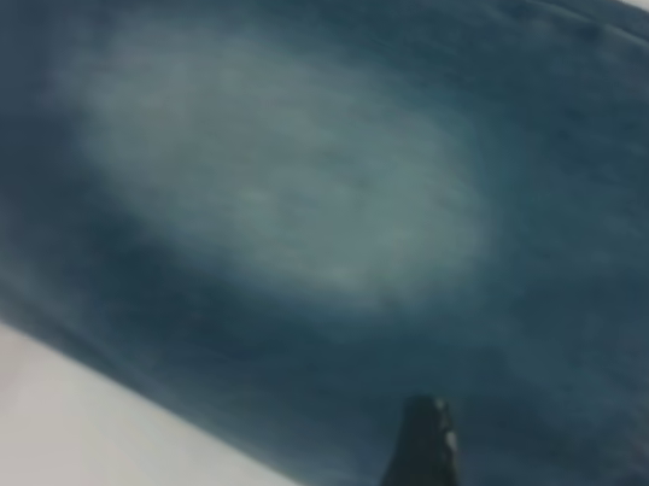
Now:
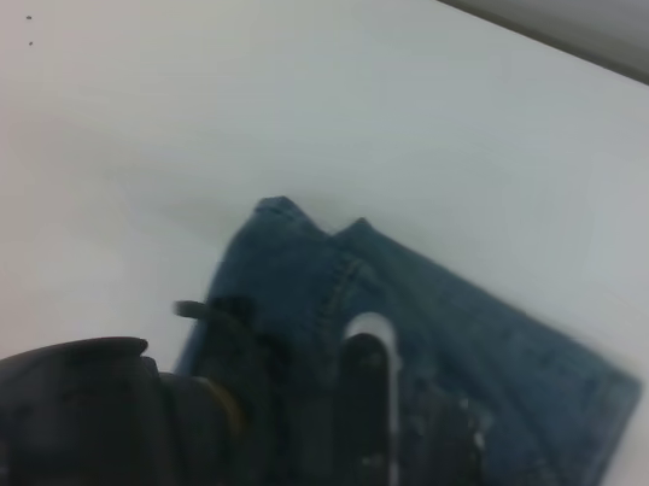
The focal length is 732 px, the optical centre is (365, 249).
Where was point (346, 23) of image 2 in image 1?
out of view
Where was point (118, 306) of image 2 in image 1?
out of view
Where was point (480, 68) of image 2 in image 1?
out of view
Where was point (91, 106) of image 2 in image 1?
out of view
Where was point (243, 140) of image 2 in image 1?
out of view
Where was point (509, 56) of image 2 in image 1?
out of view
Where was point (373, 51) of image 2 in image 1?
out of view
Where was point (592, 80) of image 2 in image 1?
out of view
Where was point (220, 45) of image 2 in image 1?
out of view
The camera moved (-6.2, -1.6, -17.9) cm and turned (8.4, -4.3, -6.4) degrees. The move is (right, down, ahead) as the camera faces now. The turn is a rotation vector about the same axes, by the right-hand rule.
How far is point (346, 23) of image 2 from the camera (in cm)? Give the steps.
Match in image 1: out of view, so can't triangulate
Depth ≈ 56.6 cm
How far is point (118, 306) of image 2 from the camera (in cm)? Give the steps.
Match in image 1: out of view, so can't triangulate
Depth ≈ 52.2 cm
